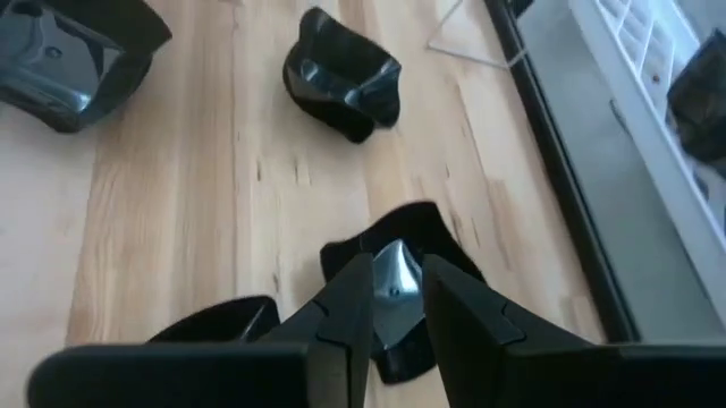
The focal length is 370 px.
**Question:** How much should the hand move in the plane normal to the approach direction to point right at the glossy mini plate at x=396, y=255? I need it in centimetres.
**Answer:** 1.1 centimetres right / 5.9 centimetres down

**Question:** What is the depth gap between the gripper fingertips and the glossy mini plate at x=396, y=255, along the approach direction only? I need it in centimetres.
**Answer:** Around 11.8 centimetres

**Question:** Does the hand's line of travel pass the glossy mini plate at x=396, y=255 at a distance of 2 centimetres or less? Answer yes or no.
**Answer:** No

